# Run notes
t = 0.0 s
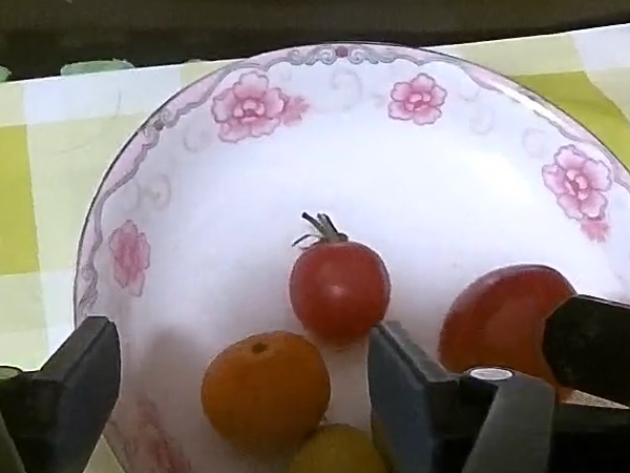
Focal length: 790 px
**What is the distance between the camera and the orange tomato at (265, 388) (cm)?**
18.7

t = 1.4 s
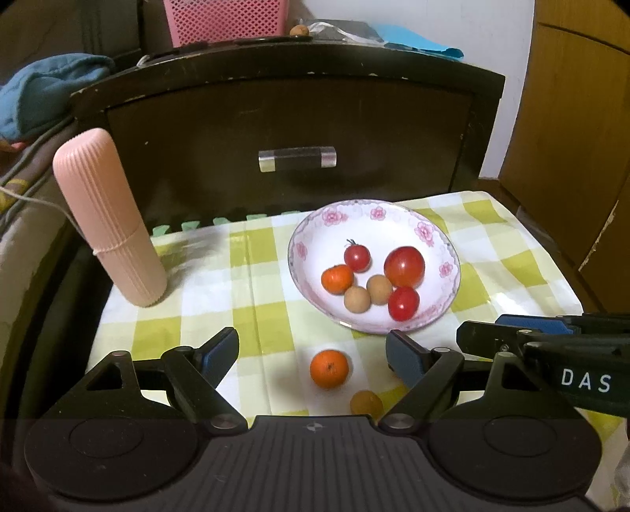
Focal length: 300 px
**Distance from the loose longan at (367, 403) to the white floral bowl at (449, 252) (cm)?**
18.9

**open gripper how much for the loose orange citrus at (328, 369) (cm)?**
3.4

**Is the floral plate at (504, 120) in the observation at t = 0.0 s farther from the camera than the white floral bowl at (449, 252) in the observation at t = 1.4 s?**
nope

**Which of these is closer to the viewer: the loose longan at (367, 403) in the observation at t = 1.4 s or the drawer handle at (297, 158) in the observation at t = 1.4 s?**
loose longan

